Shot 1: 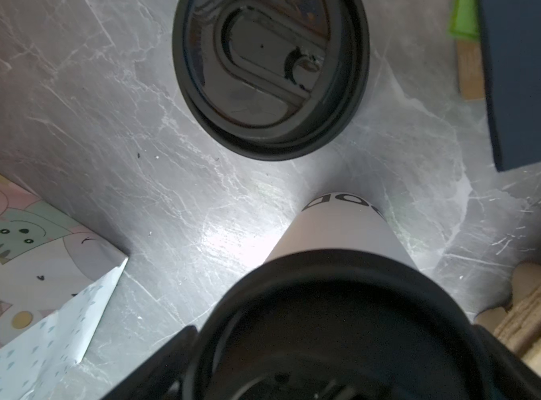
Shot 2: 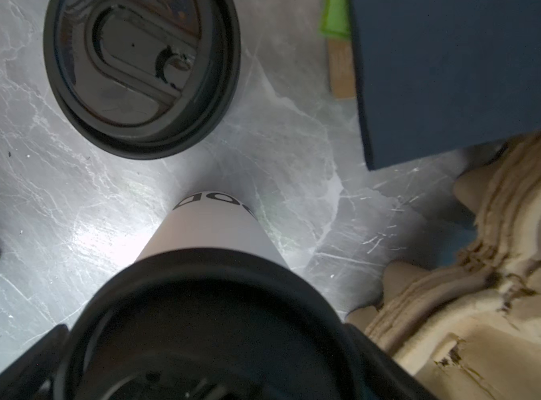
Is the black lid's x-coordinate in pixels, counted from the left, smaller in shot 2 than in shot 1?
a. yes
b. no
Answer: a.
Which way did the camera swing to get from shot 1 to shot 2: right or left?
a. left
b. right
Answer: b.
